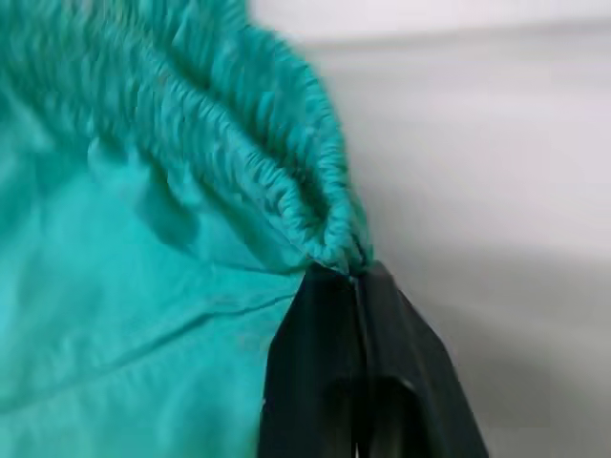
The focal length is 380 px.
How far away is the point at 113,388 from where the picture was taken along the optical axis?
125 millimetres

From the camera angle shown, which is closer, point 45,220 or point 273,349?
point 273,349

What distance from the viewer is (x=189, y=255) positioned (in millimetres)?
124

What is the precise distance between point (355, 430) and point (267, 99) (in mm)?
79

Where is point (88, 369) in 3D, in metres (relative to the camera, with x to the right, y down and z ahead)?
(-0.074, 0.049, 0.130)

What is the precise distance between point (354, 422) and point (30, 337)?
135mm

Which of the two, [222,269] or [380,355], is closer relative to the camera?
[380,355]

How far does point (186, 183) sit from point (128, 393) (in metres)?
0.072

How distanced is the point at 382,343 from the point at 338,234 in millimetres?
24

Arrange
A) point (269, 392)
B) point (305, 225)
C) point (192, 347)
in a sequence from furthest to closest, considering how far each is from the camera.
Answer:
point (192, 347) → point (305, 225) → point (269, 392)

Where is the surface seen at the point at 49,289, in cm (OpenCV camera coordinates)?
(-9.7, 2.3, 14.3)

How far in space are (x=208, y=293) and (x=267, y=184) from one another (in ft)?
0.150

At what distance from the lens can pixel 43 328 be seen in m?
0.139

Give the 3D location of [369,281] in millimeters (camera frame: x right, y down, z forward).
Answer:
(14, 10, 74)

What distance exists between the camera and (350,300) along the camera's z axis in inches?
2.87

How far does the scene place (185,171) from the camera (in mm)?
117

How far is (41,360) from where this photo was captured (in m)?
0.136

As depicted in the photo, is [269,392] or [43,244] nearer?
[269,392]

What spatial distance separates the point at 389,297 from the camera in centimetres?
7.1

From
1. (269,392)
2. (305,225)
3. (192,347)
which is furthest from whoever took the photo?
(192,347)

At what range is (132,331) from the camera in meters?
0.127

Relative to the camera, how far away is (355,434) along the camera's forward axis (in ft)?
0.207
